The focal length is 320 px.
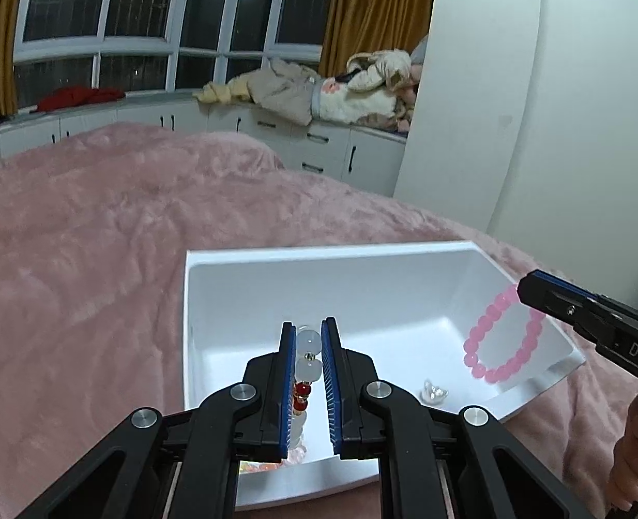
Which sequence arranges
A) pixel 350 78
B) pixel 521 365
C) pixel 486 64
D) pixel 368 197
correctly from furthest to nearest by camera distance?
pixel 350 78 → pixel 486 64 → pixel 368 197 → pixel 521 365

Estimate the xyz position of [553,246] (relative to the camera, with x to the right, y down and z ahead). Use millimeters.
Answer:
(903, -43, 973)

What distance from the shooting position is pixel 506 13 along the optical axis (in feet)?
2.198

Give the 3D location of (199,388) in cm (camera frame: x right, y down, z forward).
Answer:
(-9.3, 10.4, 22.6)

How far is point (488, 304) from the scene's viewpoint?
29.8 centimetres

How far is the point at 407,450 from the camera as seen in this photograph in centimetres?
6.0

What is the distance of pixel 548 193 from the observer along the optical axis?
919 millimetres

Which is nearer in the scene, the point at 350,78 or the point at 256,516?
the point at 256,516

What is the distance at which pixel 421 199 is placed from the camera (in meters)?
1.120

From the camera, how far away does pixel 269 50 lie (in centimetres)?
209.0

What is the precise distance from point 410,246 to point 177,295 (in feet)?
0.788

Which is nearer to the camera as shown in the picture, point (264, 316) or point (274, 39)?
point (264, 316)

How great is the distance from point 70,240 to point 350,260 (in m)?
0.352

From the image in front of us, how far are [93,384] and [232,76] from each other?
2.907 metres

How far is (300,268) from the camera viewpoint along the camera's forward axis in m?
0.254

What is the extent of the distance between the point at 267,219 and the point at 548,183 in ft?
3.369

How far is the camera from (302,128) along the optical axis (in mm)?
1612

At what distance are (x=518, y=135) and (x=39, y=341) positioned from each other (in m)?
1.292

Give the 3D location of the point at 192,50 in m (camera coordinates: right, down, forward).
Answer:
(-1.040, -1.752, 2.089)

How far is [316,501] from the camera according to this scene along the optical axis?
0.172 m

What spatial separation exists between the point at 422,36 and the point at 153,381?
6.846ft

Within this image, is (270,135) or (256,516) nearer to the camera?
(256,516)

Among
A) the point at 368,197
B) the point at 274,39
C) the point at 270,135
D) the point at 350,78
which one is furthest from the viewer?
the point at 274,39
